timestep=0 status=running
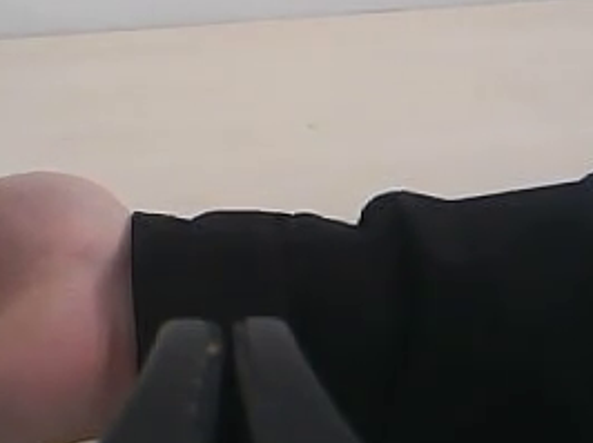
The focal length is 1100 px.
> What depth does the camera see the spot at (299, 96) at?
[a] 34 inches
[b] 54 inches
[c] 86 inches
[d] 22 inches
d
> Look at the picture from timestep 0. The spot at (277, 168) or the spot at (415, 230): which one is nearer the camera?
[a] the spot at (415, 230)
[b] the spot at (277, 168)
a
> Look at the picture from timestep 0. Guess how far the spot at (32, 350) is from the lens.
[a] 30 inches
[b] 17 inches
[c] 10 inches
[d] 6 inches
c
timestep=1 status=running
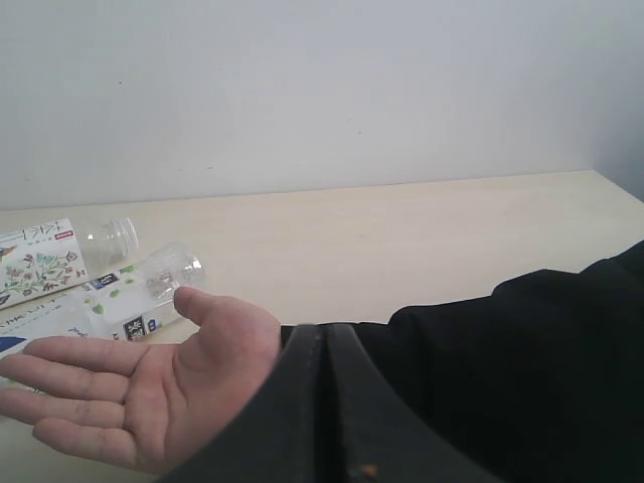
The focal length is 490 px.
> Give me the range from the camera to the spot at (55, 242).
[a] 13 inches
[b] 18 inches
b
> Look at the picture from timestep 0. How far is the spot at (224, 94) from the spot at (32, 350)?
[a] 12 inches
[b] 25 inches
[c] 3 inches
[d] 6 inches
a
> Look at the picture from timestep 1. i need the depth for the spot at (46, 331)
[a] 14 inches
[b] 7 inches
a
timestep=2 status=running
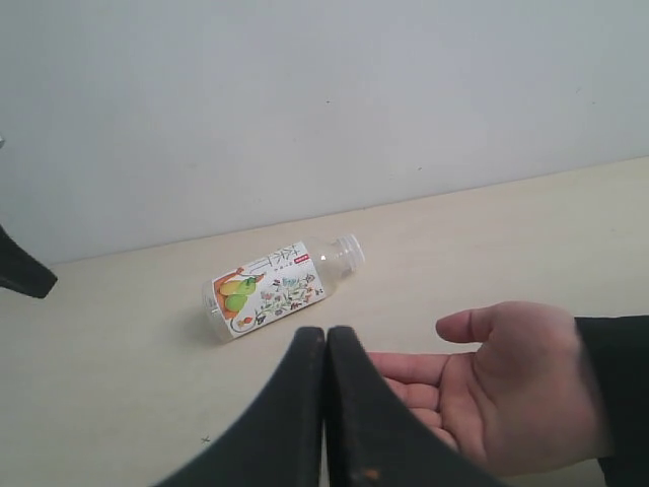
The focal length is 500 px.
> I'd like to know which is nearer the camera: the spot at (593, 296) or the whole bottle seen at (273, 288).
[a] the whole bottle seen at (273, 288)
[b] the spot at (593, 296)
b
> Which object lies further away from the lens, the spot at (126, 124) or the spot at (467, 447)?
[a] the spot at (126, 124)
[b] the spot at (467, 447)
a
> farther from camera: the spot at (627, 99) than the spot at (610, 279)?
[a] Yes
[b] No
a
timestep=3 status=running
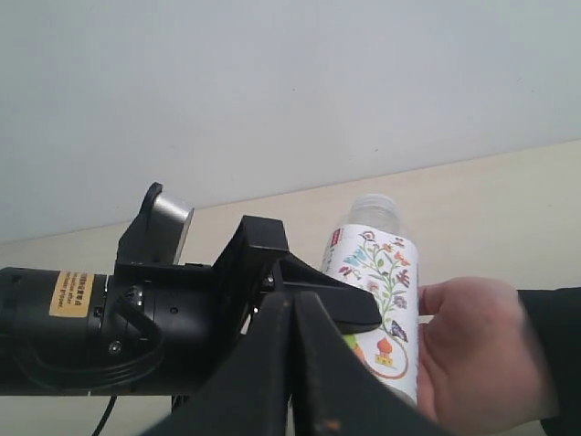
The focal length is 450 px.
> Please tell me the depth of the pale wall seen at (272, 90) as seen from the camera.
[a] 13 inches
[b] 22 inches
b
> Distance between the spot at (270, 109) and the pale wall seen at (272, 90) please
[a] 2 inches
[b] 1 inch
b
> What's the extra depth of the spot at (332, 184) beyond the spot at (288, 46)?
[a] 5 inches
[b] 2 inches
a
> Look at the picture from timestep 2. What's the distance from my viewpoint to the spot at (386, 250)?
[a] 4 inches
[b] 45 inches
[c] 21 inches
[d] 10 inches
c
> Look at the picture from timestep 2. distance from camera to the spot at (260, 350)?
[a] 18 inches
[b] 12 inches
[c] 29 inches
a
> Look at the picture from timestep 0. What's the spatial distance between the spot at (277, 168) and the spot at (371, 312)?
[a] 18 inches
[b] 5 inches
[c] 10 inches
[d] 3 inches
c
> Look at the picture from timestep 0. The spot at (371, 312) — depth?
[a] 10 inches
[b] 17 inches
a
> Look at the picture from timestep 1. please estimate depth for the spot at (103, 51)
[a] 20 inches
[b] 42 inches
a
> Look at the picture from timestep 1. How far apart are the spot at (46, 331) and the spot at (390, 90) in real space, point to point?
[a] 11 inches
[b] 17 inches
b
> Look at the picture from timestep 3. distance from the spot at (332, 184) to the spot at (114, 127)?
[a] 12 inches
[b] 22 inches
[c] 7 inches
a
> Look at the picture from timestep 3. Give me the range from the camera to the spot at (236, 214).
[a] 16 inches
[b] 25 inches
b
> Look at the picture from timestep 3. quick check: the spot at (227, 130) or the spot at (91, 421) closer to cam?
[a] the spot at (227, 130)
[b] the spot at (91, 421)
b
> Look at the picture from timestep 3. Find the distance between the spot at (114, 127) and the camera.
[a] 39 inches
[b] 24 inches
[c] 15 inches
b
